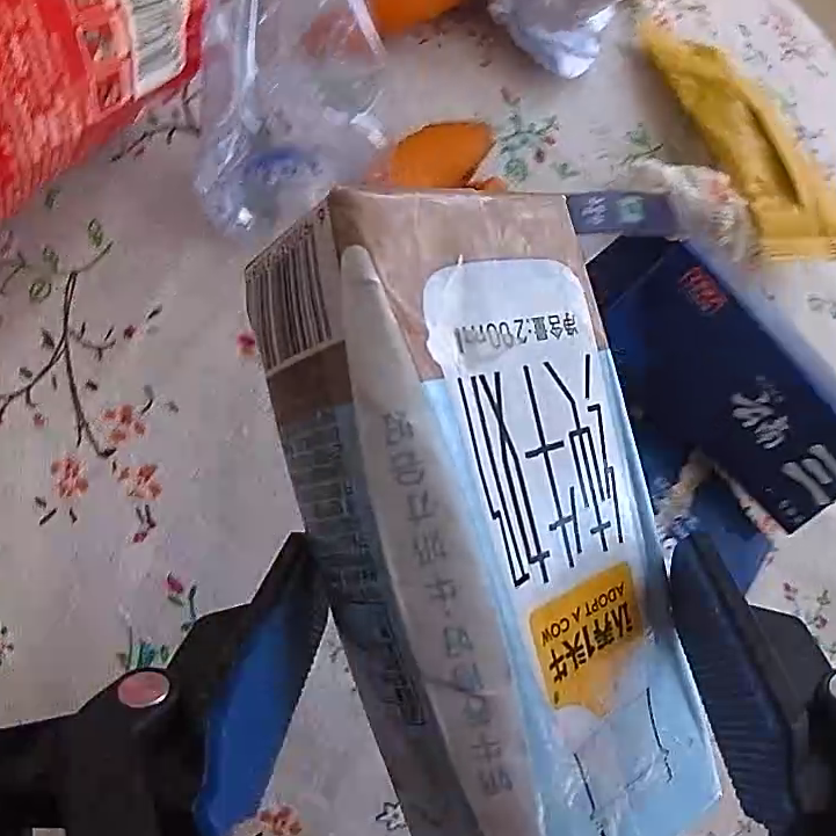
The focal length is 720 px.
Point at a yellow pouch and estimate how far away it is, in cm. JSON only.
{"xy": [801, 220], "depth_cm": 26.3}
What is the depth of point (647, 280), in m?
0.194
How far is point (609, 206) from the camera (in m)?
0.213
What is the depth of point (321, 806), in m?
0.156
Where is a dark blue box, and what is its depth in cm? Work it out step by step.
Location: (718, 372)
Endpoints: (661, 434), (780, 315)
Size in the image = sqrt((780 - 661)^2 + (434 - 315)^2) = 168 px
Actual size: about 5.1 cm
Depth = focal length * actual size / size in the image = 720 * 5.1 / 168 = 21.9 cm
